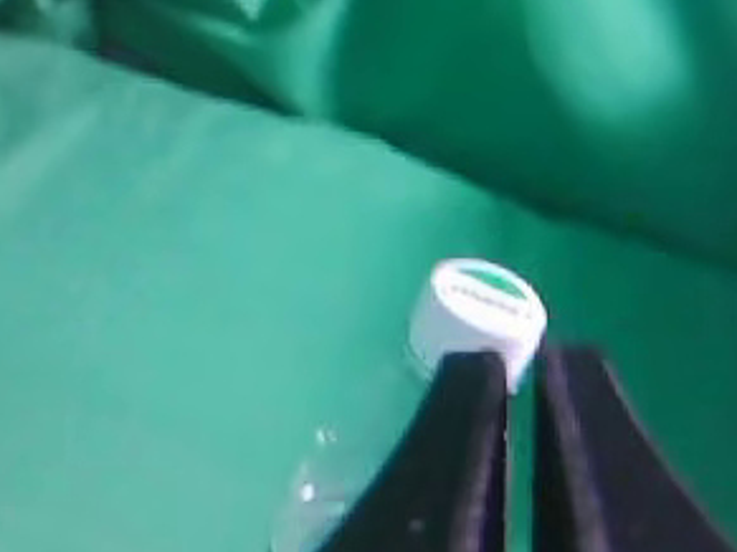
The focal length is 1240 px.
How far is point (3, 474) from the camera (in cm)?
46.1
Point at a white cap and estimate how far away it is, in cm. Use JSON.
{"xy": [474, 312], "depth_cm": 30.0}
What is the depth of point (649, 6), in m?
0.76
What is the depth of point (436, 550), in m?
0.08
